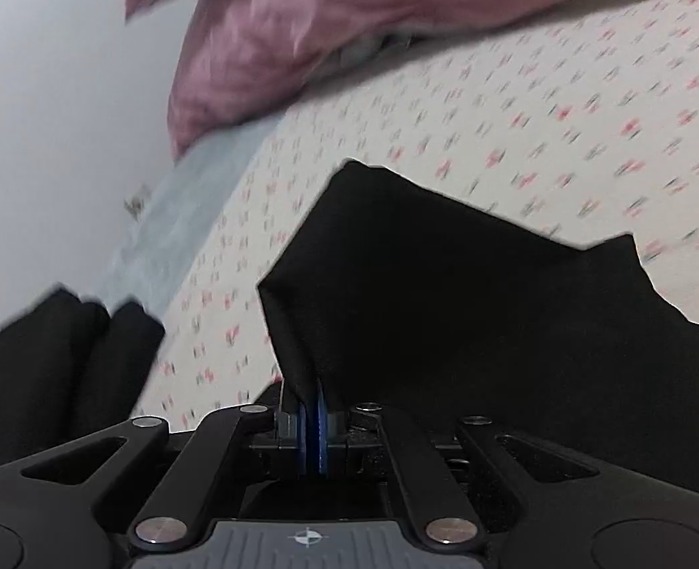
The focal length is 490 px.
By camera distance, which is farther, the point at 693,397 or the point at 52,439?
the point at 52,439

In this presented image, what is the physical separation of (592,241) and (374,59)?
43.3cm

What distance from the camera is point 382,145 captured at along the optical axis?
449mm

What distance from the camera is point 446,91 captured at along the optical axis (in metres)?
0.446

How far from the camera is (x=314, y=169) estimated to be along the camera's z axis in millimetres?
492

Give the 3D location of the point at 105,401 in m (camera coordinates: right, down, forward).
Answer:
(-0.214, 0.106, 0.390)

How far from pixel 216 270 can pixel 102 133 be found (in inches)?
36.02

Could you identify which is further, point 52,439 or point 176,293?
point 176,293

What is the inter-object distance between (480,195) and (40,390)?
40.1cm

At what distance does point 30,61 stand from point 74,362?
40.23 inches

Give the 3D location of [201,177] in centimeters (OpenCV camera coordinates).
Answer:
(-19.9, -14.4, 63.4)

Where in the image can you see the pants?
[472,323]

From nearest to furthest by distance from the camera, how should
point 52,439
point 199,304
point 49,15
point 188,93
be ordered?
point 52,439 → point 199,304 → point 188,93 → point 49,15

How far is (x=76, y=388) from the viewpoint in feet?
1.292

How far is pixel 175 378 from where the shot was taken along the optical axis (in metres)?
0.402

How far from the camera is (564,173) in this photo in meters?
0.305

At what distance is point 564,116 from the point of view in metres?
0.336

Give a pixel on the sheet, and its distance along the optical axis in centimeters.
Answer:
[638,117], 29.1 centimeters

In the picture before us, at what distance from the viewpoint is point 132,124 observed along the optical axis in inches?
46.97
